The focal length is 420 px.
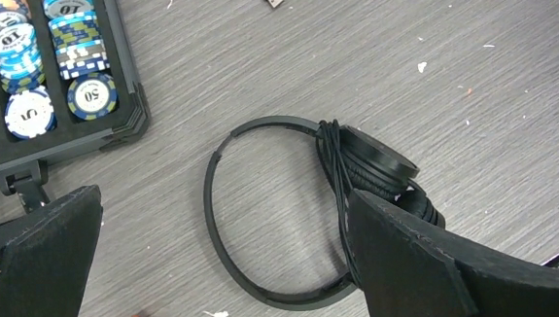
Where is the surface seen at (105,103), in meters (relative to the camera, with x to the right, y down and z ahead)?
(-0.139, -0.044, 0.321)

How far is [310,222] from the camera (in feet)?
1.19

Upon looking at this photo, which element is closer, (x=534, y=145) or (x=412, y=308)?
(x=412, y=308)

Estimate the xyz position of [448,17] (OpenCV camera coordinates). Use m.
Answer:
(0.156, -0.132, 0.406)

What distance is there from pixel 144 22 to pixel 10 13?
0.12 meters

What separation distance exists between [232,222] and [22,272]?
274 mm

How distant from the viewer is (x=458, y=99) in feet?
1.28

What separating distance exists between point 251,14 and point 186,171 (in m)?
0.16

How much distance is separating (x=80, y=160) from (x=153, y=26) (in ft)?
0.47

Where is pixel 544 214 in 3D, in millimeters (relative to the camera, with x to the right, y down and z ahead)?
(220, 46, 378)

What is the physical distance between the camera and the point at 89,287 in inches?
13.41

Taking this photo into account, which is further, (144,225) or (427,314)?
(144,225)

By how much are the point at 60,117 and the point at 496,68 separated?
37.9 centimetres

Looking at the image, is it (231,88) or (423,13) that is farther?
(423,13)

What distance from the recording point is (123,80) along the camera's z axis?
1.056 feet

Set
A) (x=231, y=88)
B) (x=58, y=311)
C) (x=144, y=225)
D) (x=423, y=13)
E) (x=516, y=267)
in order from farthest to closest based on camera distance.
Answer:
1. (x=423, y=13)
2. (x=231, y=88)
3. (x=144, y=225)
4. (x=58, y=311)
5. (x=516, y=267)

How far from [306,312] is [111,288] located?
0.538ft

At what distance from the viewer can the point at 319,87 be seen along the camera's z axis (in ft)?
1.26

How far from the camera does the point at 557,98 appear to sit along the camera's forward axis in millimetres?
398

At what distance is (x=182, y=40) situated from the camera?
384mm

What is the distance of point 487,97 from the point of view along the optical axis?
1.293 feet

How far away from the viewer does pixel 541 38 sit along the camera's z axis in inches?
16.05

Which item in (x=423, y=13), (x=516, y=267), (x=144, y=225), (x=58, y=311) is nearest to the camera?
(x=516, y=267)
